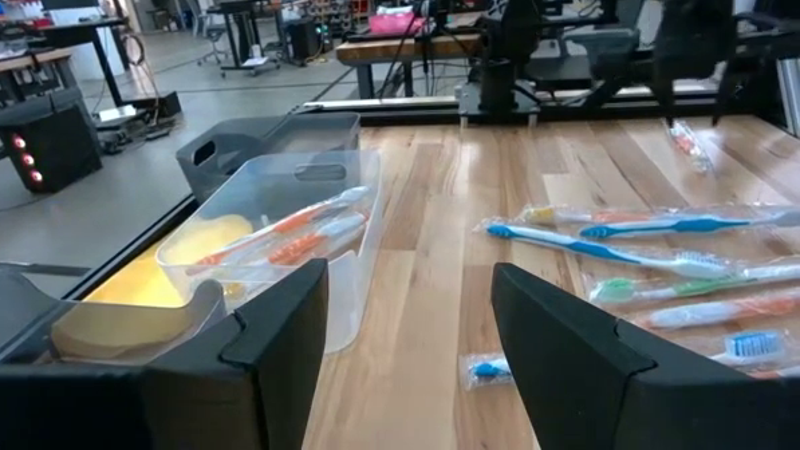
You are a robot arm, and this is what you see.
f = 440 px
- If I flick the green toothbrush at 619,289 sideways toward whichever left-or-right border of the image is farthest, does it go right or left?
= left
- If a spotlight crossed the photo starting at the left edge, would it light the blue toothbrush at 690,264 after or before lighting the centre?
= after
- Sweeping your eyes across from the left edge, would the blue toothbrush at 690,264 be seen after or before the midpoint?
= after
